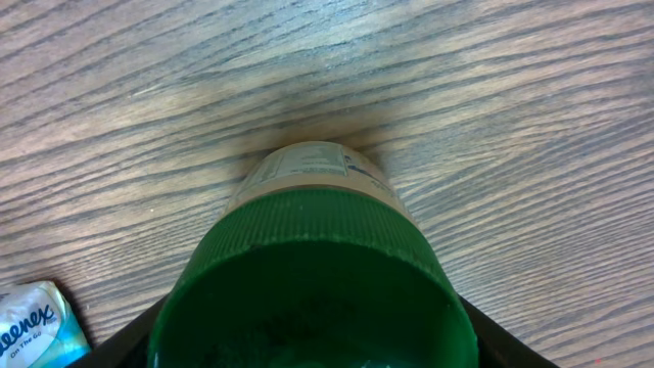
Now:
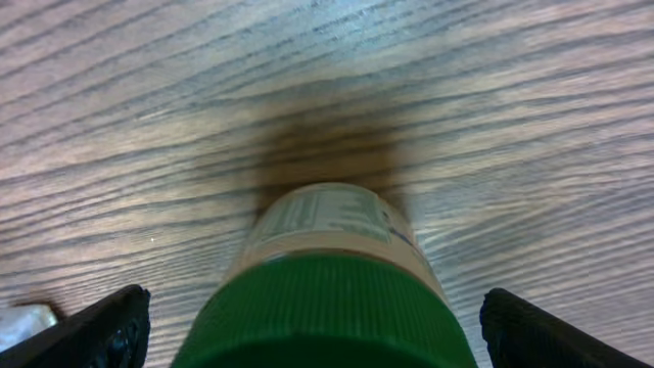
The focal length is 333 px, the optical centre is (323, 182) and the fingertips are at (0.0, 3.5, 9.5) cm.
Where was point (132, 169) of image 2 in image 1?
[129, 143]
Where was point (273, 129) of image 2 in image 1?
[259, 97]
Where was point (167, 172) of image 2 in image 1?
[162, 144]
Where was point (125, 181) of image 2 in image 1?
[123, 155]
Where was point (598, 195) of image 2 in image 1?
[553, 143]
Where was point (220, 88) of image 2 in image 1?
[208, 62]
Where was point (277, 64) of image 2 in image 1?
[260, 37]
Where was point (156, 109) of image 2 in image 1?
[149, 85]
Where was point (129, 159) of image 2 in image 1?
[126, 134]
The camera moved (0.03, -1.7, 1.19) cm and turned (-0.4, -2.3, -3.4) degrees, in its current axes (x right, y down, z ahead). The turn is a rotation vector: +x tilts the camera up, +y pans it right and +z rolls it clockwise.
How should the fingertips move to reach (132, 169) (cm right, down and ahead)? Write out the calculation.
Match in image 1: (129, 143)
Lens distortion: small
Corrected for the turn = (129, 143) rotated by (0.4, 2.3, 3.4) degrees = (149, 131)
Disparity in y = 131 - 169 = -38 px
Pixels from centre = 131 - 182 = -51 px
Depth = (focal length · move down - pixels from centre · move ahead) / disparity = (333 · (-1.7) - (-51) · 1.19) / (-38) = (-566.1 - (-60.69)) / (-38) = -505.41 / (-38) = 13.3 cm
Right of the camera = (x - centre x) · depth / focal length = (132 - 323) · 13.3 / 333 = -7.6 cm
Down from the camera = (y - centre y) · depth / focal length = (169 - 182) · 13.3 / 333 = -0.5 cm
Offset = (right, down, depth) - fingertips = (-7.6, -0.5, 13.3) - (0.0, 3.5, 9.5) = (-7.6, -4.0, 3.8) cm
Between the fingers? no
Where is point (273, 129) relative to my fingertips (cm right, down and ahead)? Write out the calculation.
Match in image 1: (259, 97)
Lens distortion: small
Corrected for the turn = (259, 97) rotated by (0.4, 2.3, 3.4) degrees = (278, 92)
Disparity in y = 92 - 129 = -37 px
Pixels from centre = 92 - 182 = -90 px
Depth = (focal length · move down - pixels from centre · move ahead) / disparity = (333 · (-1.7) - (-90) · 1.19) / (-37) = (-566.1 - (-107.1)) / (-37) = -459 / (-37) = 12.4 cm
Right of the camera = (x - centre x) · depth / focal length = (273 - 323) · 12.4 / 333 = -1.9 cm
Down from the camera = (y - centre y) · depth / focal length = (129 - 182) · 12.4 / 333 = -2.0 cm
Offset = (right, down, depth) - fingertips = (-1.9, -2.0, 12.4) - (0.0, 3.5, 9.5) = (-1.9, -5.5, 2.9) cm
Between the fingers? no
